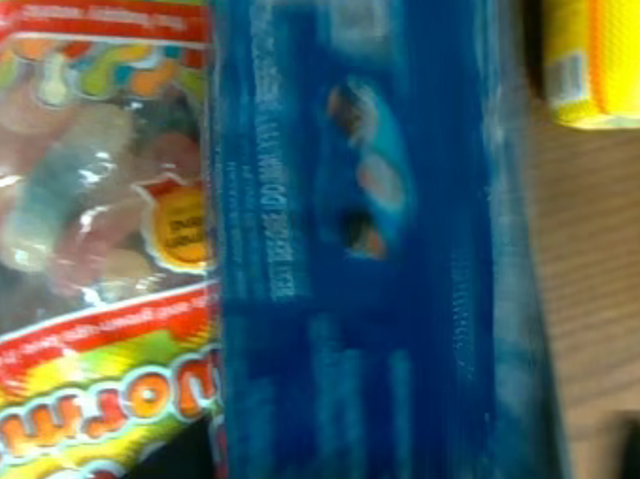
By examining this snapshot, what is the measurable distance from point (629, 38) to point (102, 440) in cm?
16.6

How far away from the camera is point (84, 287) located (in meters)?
0.157

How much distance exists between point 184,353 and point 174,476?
93 millimetres

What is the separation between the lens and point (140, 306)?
0.162m

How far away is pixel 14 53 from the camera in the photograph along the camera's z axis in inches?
5.53

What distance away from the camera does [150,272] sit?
161 mm

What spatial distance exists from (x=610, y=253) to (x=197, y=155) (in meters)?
0.140

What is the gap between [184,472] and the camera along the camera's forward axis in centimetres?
7.6

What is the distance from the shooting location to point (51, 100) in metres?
0.145

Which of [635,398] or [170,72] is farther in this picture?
[635,398]

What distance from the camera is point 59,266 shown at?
6.10 inches

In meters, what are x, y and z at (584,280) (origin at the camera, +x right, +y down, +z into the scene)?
(0.091, 0.014, 0.200)

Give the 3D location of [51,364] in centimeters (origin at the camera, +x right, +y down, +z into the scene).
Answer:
(-6.3, 3.0, 15.7)

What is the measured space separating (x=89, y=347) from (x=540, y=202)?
5.50 inches

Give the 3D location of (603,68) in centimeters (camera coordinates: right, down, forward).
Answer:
(7.4, -4.5, 15.0)

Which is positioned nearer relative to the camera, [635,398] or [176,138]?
[176,138]

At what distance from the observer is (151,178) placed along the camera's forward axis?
15.7 cm

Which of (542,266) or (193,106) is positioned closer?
(193,106)

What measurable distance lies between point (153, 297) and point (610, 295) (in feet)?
0.484

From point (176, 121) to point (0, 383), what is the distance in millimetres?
73

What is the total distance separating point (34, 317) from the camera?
0.155 metres
